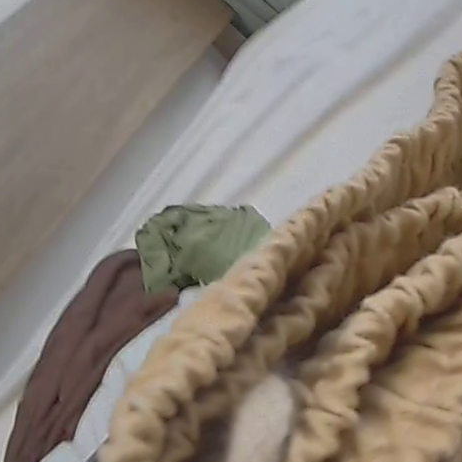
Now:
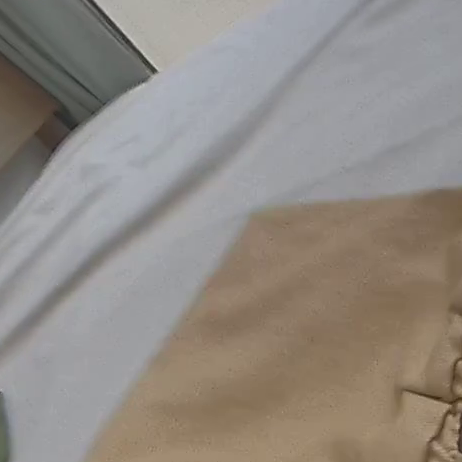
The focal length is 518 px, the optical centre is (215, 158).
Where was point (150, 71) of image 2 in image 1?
out of view
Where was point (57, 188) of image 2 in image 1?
[251, 79]
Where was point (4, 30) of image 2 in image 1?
out of view
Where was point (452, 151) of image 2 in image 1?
out of view
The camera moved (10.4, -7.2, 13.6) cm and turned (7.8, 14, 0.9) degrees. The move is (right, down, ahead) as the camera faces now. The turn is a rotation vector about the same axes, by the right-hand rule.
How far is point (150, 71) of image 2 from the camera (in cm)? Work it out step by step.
Same point in image 1: out of view, so can't triangulate
Depth by eye ≈ 126.4 cm
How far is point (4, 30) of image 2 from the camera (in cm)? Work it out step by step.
Same point in image 1: out of view, so can't triangulate
Depth by eye ≈ 119.4 cm
